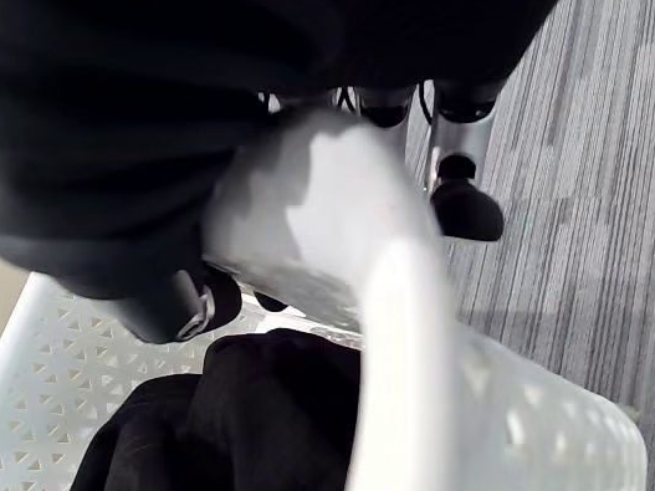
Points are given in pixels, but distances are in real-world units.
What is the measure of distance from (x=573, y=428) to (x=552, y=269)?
31.0 centimetres

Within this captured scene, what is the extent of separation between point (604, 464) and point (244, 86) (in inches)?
6.85

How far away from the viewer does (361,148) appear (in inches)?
3.01

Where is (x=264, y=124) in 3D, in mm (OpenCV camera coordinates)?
(-13, -25, 81)

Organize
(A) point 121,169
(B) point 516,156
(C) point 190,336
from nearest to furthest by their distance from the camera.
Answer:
(A) point 121,169 → (C) point 190,336 → (B) point 516,156

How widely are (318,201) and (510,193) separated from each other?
0.430 m

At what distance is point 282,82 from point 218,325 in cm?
7.9

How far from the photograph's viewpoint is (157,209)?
73mm

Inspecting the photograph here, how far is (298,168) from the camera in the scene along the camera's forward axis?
0.081 m

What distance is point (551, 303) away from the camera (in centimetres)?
37.8

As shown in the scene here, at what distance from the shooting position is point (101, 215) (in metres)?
0.066

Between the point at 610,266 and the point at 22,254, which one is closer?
the point at 22,254

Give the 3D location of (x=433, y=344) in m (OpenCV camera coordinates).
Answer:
(0.018, 0.017, 0.067)

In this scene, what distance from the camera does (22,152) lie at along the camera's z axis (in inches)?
2.10

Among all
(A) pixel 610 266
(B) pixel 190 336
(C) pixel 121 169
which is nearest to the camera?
(C) pixel 121 169

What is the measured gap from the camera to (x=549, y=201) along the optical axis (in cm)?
41.5

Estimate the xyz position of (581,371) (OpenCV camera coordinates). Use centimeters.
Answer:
(21.8, 10.8, 34.0)

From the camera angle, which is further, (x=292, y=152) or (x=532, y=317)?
(x=532, y=317)

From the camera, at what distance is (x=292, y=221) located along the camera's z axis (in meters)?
0.082

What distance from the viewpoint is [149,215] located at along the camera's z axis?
0.072 meters

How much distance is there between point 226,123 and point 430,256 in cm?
4.4

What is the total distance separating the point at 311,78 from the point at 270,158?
2.0cm

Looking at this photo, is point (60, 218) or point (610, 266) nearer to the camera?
point (60, 218)
